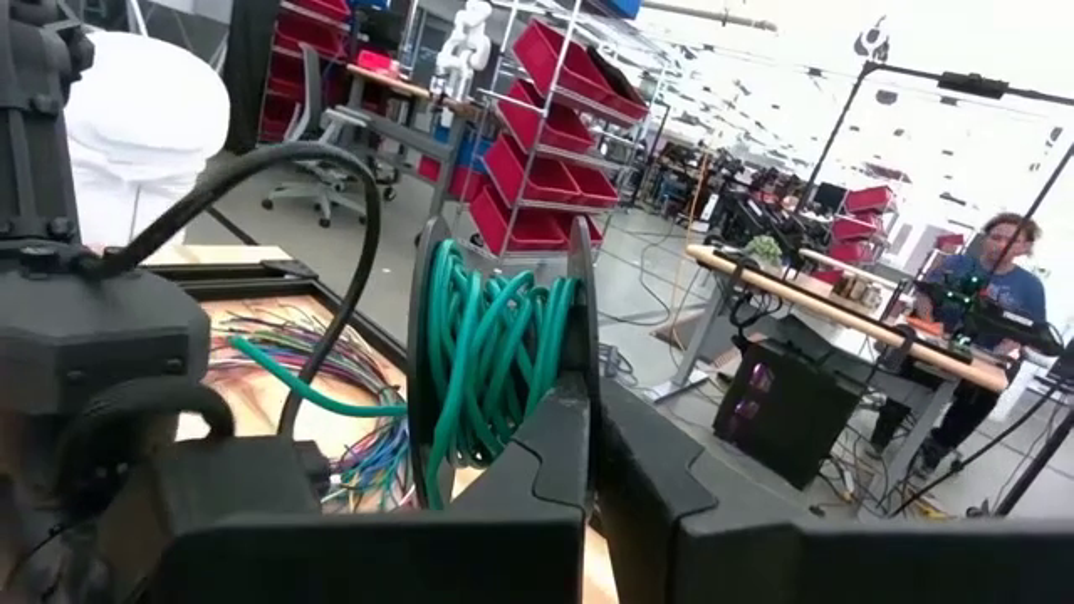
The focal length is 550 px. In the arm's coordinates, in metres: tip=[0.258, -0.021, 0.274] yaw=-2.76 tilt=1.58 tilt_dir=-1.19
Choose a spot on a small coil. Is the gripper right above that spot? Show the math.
Small coil: at (490, 356)
Going straight down, the gripper lands at: (591, 397)
Error right in the picture ≈ -0.021 m
Error up in the picture ≈ 0.002 m
Picture right, in the arm's axes = (cos(yaw), sin(yaw)) = (cos(-2.76), sin(-2.76)) = (-0.928, -0.372)
Picture up, in the arm's axes = (-sin(yaw), cos(yaw)) = (0.372, -0.928)
Move = error right × picture right + error up × picture up = -0.021 × (-0.928, -0.372) + 0.002 × (0.372, -0.928) = (0.020, 0.006) m
Target = tip + move = (0.258, -0.021) + (0.020, 0.006) = (0.278, -0.015) m
Distance to move = √(0.020² + 0.006²) = 0.021 m
Lined up (within 0.02 m)? 0.021 ≥ 0.02, so no
